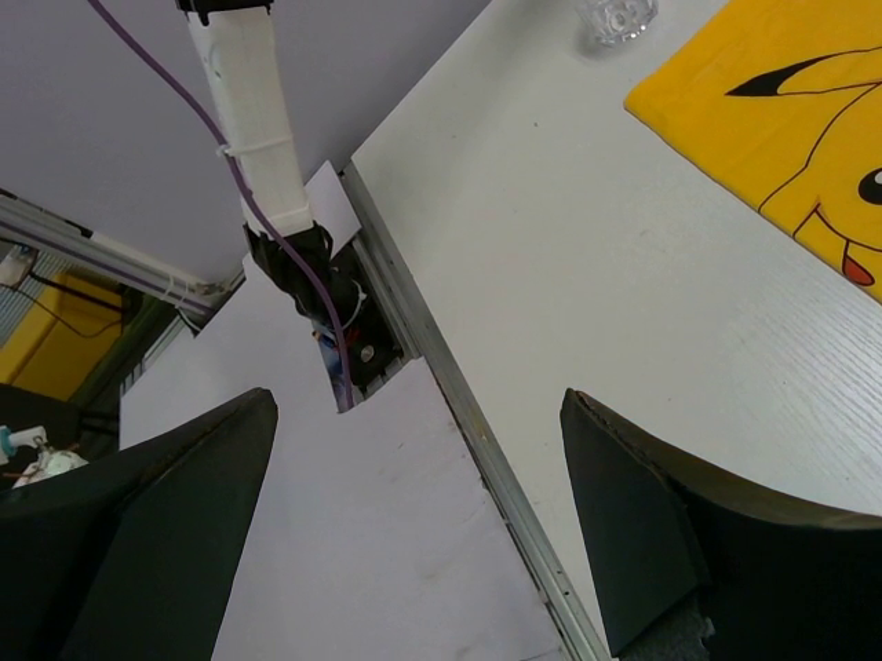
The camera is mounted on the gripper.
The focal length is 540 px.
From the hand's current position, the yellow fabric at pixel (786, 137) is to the right.
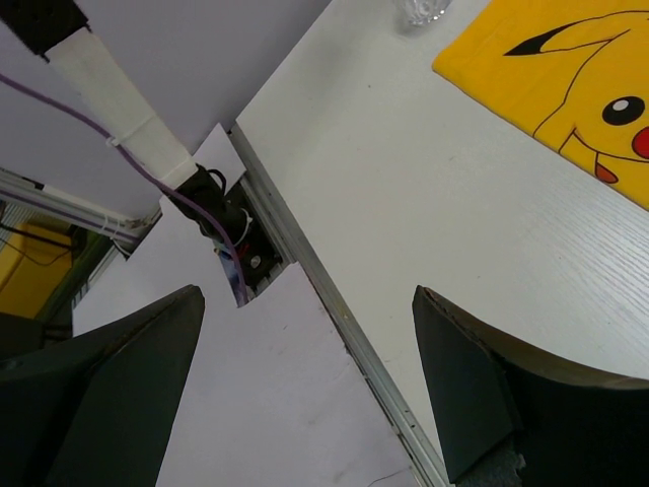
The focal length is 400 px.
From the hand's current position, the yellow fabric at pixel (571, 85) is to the right.
